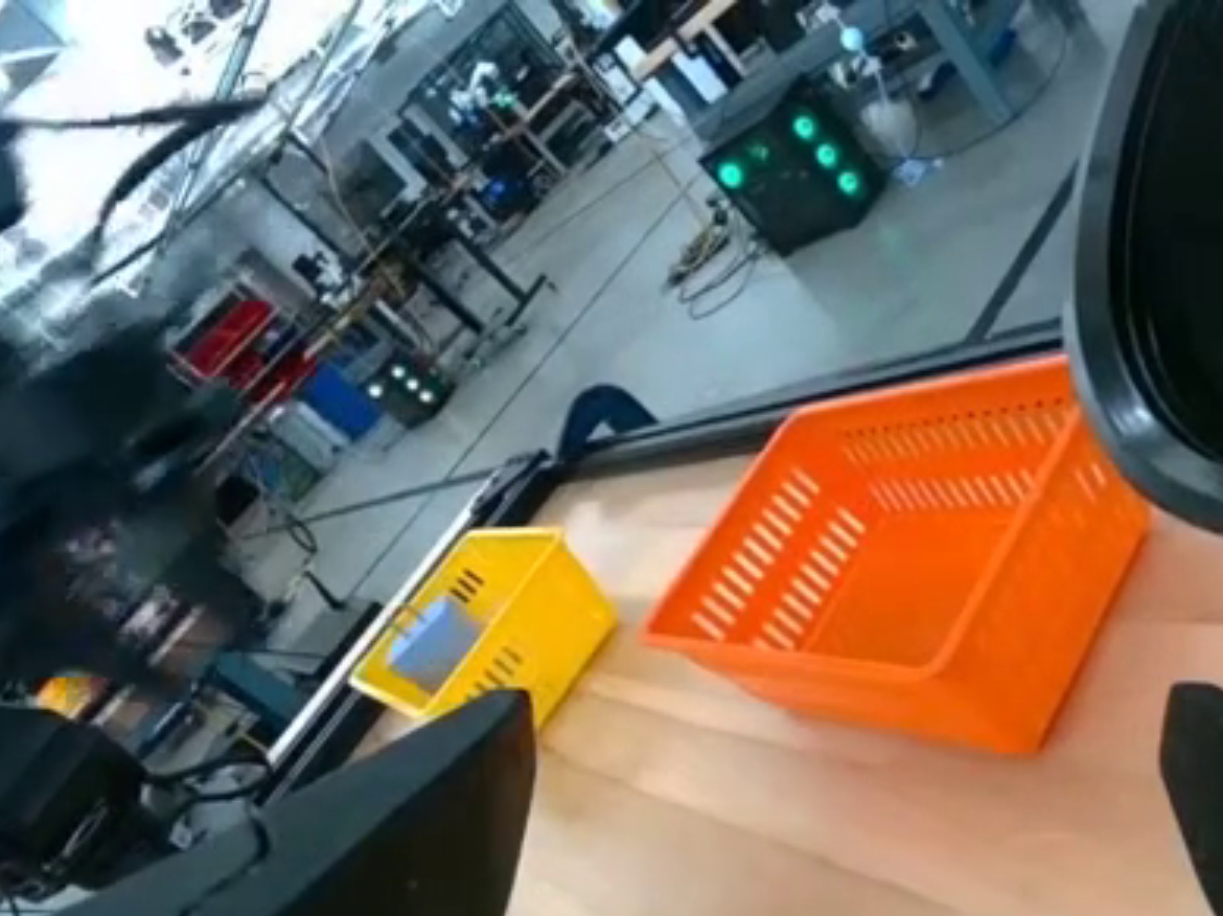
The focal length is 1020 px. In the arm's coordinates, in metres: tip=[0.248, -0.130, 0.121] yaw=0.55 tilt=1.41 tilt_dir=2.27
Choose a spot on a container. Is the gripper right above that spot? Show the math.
Container: pixel (534, 654)
Going straight down, the gripper lands: below the image
Error right in the image ≈ -0.243 m
Error up in the image ≈ 0.302 m
Image right, in the arm's axes = (cos(yaw), sin(yaw)) = (cos(0.55), sin(0.55)) = (0.853, 0.523)
Image up, in the arm's axes = (-sin(yaw), cos(yaw)) = (-0.523, 0.853)
Move = error right × image right + error up × image up = -0.243 × (0.853, 0.523) + 0.302 × (-0.523, 0.853) = (-0.365, 0.131) m
Target = tip + move = (0.248, -0.130) + (-0.365, 0.131) = (-0.117, 0.001) m
Distance to move = √((-0.365)² + 0.131²) = 0.388 m
Lined up (within 0.02 m)? 0.388 ≥ 0.02, so no
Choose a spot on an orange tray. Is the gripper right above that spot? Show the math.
Orange tray: pixel (889, 594)
Going straight down, the gripper lands: below the image
Error right in the image ≈ -0.064 m
Error up in the image ≈ 0.222 m
Image right, in the arm's axes = (cos(yaw), sin(yaw)) = (cos(0.55), sin(0.55)) = (0.853, 0.523)
Image up, in the arm's axes = (-sin(yaw), cos(yaw)) = (-0.523, 0.853)
Move = error right × image right + error up × image up = -0.064 × (0.853, 0.523) + 0.222 × (-0.523, 0.853) = (-0.171, 0.156) m
Target = tip + move = (0.248, -0.130) + (-0.171, 0.156) = (0.077, 0.026) m
Distance to move = √((-0.171)² + 0.156²) = 0.231 m
Lined up (within 0.02 m)? 0.231 ≥ 0.02, so no
